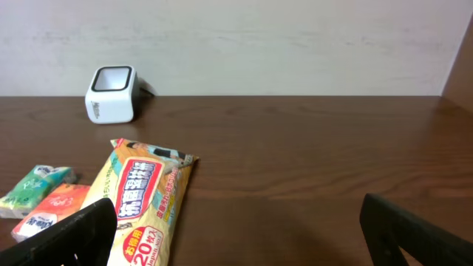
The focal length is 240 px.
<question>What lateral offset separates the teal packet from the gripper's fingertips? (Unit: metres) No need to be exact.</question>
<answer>left: 0.24 meters</answer>
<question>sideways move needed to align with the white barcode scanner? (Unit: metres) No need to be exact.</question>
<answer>left: 0.24 meters</answer>
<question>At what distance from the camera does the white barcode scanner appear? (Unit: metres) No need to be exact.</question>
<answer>around 0.46 meters</answer>
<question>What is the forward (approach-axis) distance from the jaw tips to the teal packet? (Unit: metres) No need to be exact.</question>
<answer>around 0.18 meters</answer>
